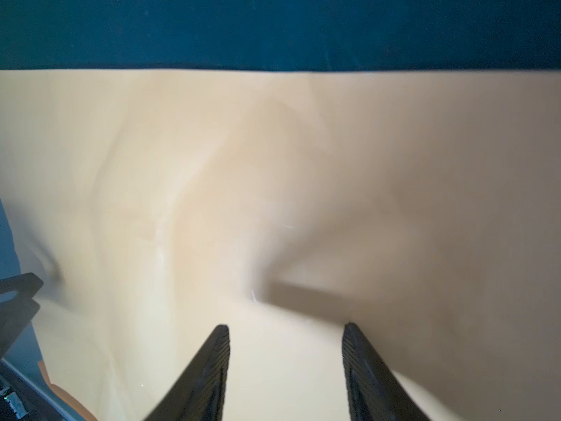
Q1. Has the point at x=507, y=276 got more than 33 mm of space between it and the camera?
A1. yes

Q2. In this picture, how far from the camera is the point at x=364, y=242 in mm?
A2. 86

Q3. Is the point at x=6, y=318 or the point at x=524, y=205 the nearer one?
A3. point at x=524, y=205

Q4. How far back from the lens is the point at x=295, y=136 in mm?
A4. 86

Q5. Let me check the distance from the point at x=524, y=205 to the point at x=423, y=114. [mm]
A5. 35

